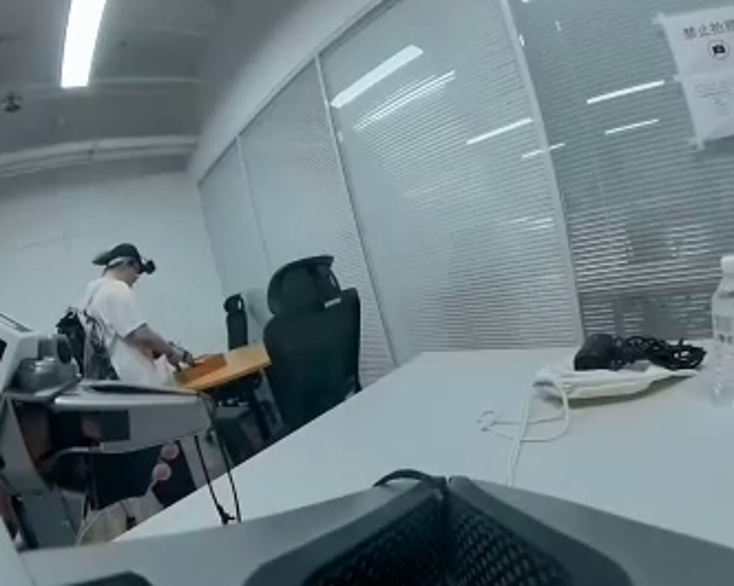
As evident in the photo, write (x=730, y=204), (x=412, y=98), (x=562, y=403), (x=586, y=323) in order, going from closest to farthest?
(x=562, y=403), (x=730, y=204), (x=586, y=323), (x=412, y=98)

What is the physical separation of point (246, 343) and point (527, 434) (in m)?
2.800

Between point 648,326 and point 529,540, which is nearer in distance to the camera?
point 529,540

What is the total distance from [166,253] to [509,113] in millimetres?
3313

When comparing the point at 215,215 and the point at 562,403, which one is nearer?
the point at 562,403

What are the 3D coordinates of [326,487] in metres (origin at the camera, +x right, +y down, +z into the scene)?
(-0.077, 0.310, 0.499)

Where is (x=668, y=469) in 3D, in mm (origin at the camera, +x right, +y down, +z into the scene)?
(350, 212, 261)

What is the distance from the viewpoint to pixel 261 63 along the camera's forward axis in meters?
2.283

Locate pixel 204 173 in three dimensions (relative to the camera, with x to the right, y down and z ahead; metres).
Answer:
(-1.647, -1.184, 3.271)

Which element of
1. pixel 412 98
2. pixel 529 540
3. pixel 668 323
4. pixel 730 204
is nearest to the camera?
pixel 529 540

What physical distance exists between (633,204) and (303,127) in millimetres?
1889

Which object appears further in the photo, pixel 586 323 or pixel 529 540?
pixel 586 323

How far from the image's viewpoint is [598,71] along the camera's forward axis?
890 mm

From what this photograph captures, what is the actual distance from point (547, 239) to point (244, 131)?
8.025ft

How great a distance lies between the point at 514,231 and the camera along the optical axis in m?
1.265

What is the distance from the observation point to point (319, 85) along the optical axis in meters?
1.892

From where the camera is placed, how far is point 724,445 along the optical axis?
0.241 metres

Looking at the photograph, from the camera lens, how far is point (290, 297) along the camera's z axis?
1.088 meters

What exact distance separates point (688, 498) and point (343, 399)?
1166 mm

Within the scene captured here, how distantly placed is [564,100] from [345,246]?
1.359 meters

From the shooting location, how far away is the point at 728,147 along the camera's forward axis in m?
0.637

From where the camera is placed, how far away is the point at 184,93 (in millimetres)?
3164

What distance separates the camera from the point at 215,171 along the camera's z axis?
121.49 inches
